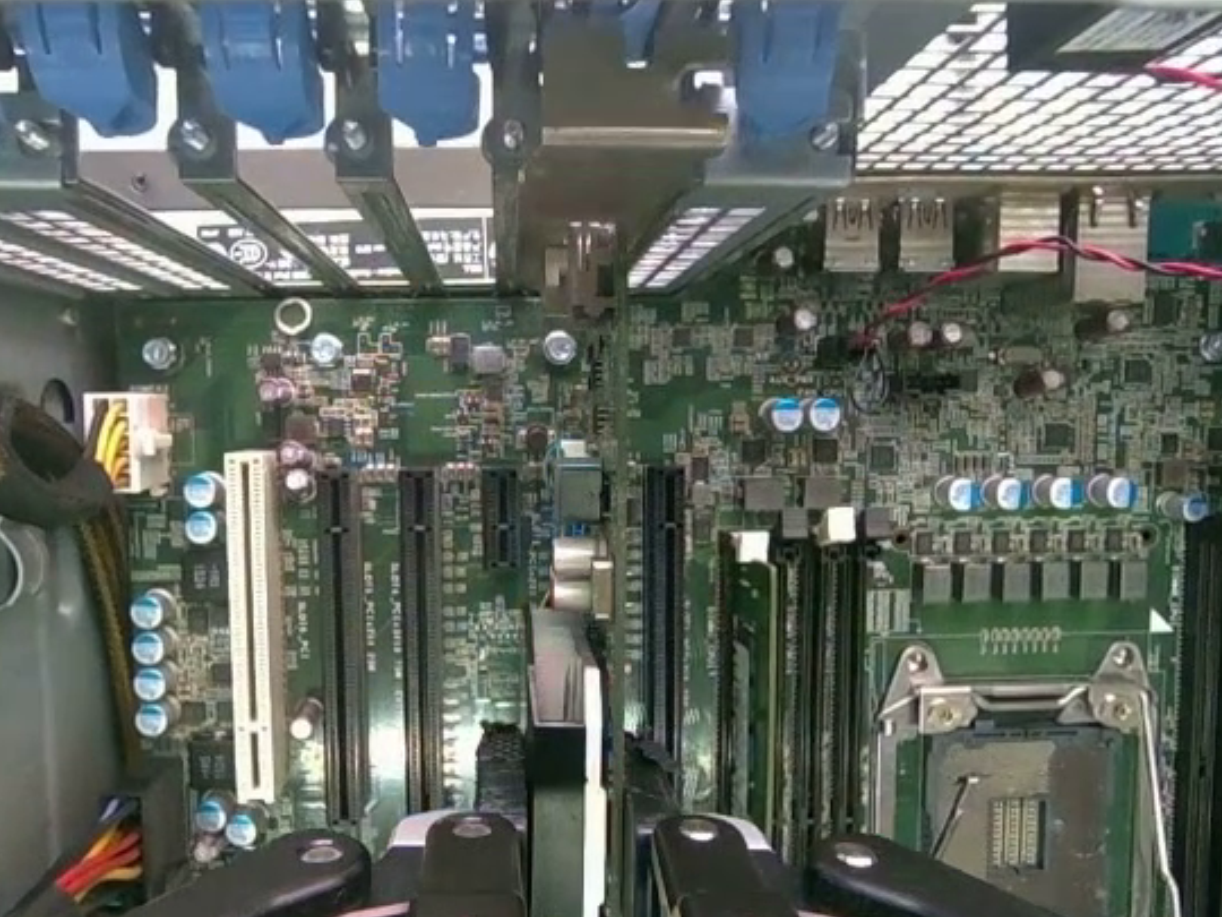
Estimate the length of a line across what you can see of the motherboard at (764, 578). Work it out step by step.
Real span ≈ 27.7 cm
Edges: (131, 521), (1186, 617)
Apparent span = √((1186 − 131)² + (617 − 521)²) = 1059 px
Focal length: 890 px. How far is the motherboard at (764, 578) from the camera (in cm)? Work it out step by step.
Depth = focal length × real span / apparent span = 890 × 27.7 / 1059 = 23.3 cm
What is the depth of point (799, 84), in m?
0.10
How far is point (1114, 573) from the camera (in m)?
0.23
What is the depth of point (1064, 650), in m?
0.23
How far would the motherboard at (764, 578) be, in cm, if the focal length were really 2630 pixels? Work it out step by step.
Depth = focal length × real span / apparent span = 2630 × 27.7 / 1059 = 68.8 cm
